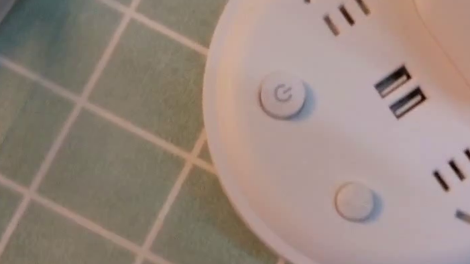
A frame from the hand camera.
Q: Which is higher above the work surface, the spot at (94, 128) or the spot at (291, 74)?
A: spot at (291, 74)
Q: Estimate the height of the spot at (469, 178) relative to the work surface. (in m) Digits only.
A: 0.031
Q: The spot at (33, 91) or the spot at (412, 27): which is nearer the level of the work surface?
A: spot at (33, 91)
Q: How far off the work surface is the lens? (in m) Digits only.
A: 0.227
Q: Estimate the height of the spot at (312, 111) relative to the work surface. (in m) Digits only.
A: 0.031
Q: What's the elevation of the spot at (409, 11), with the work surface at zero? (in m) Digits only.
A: 0.031
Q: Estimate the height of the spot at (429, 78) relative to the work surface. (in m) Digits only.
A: 0.031
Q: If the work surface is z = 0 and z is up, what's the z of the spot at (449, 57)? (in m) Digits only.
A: 0.033
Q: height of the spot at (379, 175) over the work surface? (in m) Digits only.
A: 0.031
